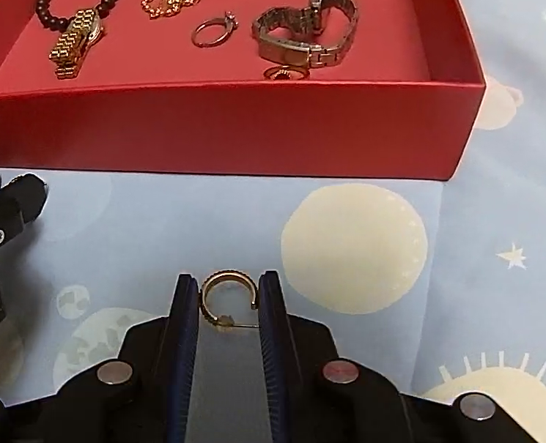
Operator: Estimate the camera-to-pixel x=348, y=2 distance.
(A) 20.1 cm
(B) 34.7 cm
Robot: A
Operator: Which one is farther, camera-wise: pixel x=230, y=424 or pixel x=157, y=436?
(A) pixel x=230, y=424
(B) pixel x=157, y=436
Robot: A
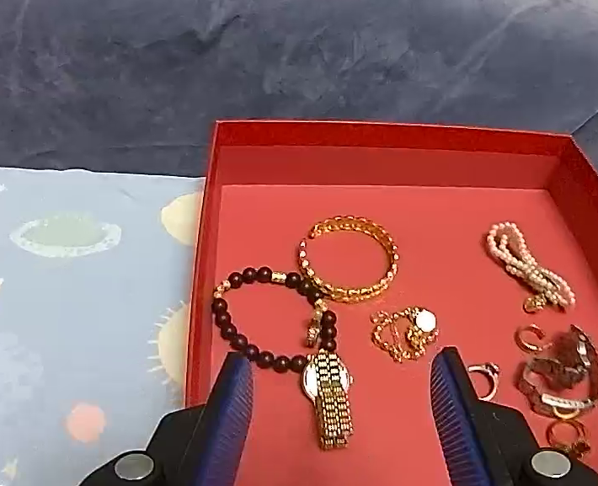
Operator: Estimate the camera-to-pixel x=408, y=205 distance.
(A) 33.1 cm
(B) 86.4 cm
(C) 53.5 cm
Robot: A
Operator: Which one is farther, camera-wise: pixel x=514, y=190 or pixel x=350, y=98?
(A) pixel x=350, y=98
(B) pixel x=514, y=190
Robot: A
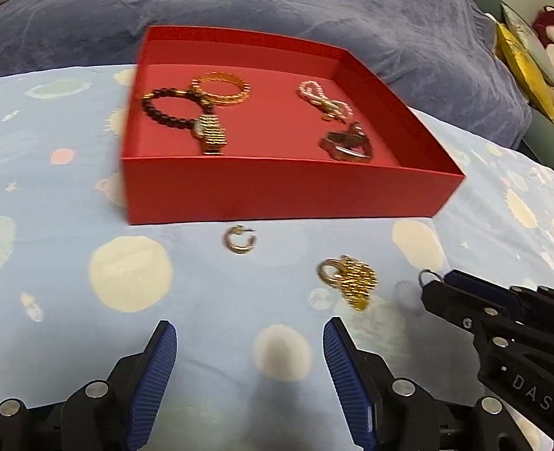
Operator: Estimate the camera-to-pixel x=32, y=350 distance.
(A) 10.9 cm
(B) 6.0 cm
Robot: A
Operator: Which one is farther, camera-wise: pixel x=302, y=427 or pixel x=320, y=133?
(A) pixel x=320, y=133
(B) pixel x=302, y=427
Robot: A
